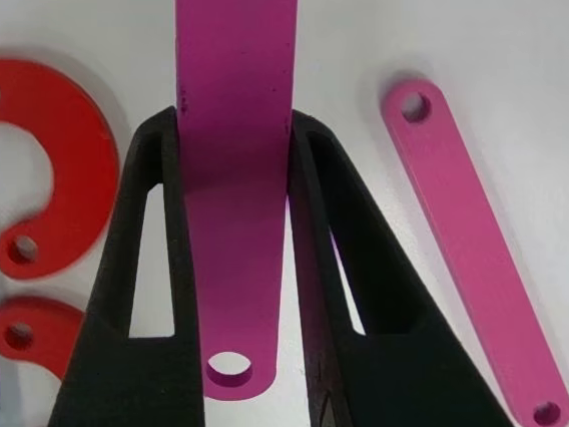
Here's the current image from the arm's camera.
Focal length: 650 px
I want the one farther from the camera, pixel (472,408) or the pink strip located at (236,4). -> pink strip located at (236,4)
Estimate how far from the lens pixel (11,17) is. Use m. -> 0.184
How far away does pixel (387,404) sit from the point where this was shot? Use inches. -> 3.0
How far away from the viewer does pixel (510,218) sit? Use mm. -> 219
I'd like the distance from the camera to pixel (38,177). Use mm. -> 198
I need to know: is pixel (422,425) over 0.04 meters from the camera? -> yes
